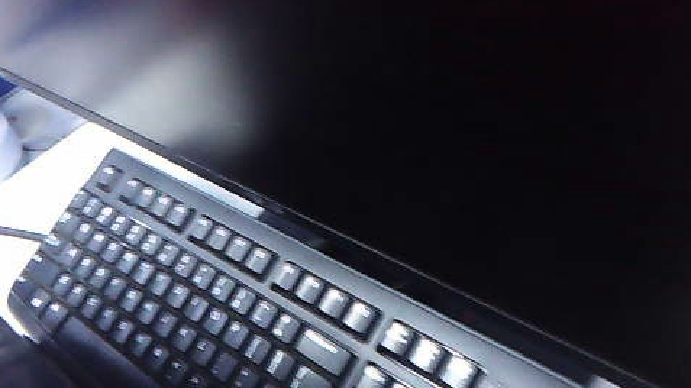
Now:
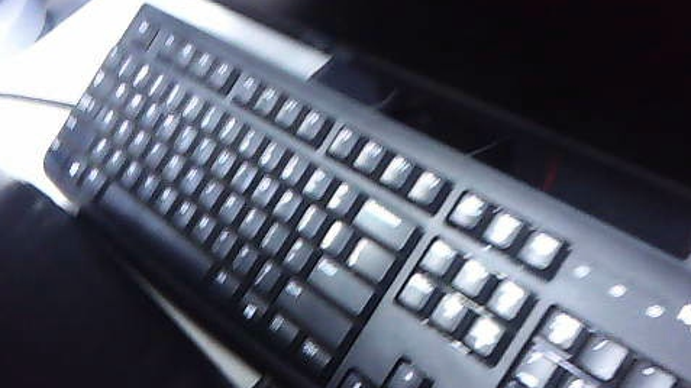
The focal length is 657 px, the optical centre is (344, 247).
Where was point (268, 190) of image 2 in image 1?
[219, 320]
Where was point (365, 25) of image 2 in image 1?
[298, 184]
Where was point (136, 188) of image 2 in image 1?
[96, 319]
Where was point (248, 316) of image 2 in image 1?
out of view
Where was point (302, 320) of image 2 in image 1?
out of view
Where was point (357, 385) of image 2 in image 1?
out of view
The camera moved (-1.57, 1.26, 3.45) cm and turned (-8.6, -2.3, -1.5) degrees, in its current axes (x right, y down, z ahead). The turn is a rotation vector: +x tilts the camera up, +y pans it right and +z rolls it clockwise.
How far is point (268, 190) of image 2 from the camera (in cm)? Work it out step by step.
Match in image 1: (219, 320)
Lens distortion: small
With the camera's turn undone = (219, 320) rotated by (8.6, 2.3, 1.5) degrees = (246, 218)
Parallax in y = 218 − 190 = 28 px
Pixels from centre = 218 − 247 = -29 px
Depth = (focal length × move down − pixels from centre × move ahead) ÷ parallax = (657 × 1.26 − (-29) × 3.45) ÷ 28 = (827.82 − (-100.05)) ÷ 28 = 927.87 ÷ 28 = 33.1 cm
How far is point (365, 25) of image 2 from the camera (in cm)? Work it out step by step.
Match in image 1: (298, 184)
Lens distortion: small
With the camera's turn undone = (298, 184) rotated by (8.6, 2.3, 1.5) degrees = (327, 82)
Parallax in y = 82 − 25 = 57 px
Pixels from centre = 82 − 247 = -165 px
Depth = (focal length × move down − pixels from centre × move ahead) ÷ parallax = (657 × 1.26 − (-165) × 3.45) ÷ 57 = (827.82 − (-569.25)) ÷ 57 = 1397.07 ÷ 57 = 24.5 cm
